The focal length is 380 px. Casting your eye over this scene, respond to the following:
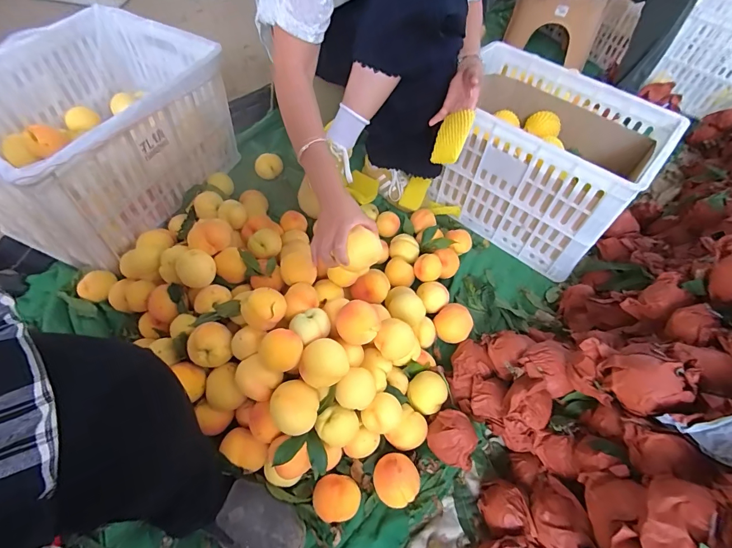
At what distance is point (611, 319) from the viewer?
0.778m

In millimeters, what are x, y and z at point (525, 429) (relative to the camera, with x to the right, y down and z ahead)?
(257, 251, 605)

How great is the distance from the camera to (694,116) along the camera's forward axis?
4.801 feet

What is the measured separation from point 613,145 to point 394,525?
40.79 inches

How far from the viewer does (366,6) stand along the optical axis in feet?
2.114

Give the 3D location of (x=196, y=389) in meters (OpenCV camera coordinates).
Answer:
(-0.284, 0.194, 0.630)

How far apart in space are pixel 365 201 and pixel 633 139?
0.690 meters

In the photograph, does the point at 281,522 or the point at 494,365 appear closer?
the point at 281,522

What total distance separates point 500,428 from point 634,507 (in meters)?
0.221

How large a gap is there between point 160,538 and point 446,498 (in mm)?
458

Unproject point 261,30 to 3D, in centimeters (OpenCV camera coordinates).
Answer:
(-24.4, -56.9, 87.7)

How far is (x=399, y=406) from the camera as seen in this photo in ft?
1.998

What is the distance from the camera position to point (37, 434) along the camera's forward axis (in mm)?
190

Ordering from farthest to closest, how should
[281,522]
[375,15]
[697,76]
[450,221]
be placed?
[697,76] → [450,221] → [375,15] → [281,522]

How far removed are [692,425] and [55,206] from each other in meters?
1.016

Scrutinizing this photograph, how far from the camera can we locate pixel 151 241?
28.87 inches

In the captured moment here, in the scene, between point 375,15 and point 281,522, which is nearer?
point 281,522

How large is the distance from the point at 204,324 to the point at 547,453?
601 millimetres

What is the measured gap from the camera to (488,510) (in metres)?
0.589

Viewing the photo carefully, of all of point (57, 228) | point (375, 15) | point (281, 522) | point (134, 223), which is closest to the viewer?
point (281, 522)

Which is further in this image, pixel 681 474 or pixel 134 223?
pixel 134 223

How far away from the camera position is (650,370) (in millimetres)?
513

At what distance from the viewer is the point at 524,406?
595 millimetres
